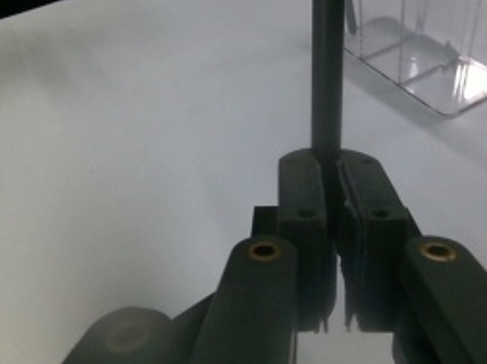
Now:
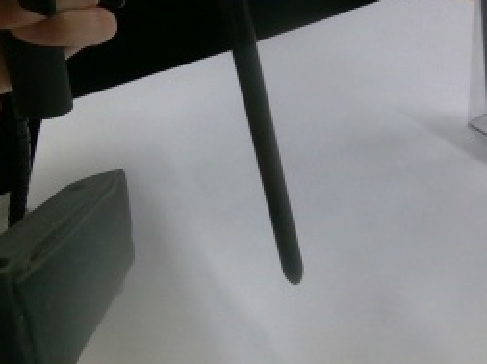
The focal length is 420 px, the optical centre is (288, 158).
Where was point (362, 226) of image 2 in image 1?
[224, 130]
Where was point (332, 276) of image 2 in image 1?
[190, 171]
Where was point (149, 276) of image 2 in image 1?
[30, 183]
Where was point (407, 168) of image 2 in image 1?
[273, 81]
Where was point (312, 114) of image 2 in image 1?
[200, 37]
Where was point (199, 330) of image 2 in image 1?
[70, 221]
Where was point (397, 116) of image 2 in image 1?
[275, 36]
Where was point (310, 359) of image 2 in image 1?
[160, 234]
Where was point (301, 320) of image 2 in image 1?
[158, 207]
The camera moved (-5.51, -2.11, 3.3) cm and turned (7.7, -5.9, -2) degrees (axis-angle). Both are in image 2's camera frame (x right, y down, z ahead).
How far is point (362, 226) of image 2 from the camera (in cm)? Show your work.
In image 1: (224, 130)
Lens distortion: small
With the camera's turn undone = (224, 130) rotated by (-7.7, 5.9, 2) degrees = (268, 185)
Shift in x = 268 - 362 = -94 px
Pixels from centre = 268 - 288 = -20 px
Depth = (focal length · move right - pixels from centre · move ahead) / shift = (420 · (-5.51) - (-20) · 3.3) / (-94) = (-2314.2 - (-66)) / (-94) = -2248.2 / (-94) = 23.9 cm
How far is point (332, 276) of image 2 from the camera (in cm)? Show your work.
In image 1: (190, 171)
Lens distortion: small
With the camera's turn undone = (190, 171) rotated by (-7.7, 5.9, 2) degrees = (232, 225)
Shift in x = 232 - 332 = -100 px
Pixels from centre = 232 - 288 = -56 px
Depth = (focal length · move right - pixels from centre · move ahead) / shift = (420 · (-5.51) - (-56) · 3.3) / (-100) = (-2314.2 - (-184.8)) / (-100) = -2129.4 / (-100) = 21.3 cm
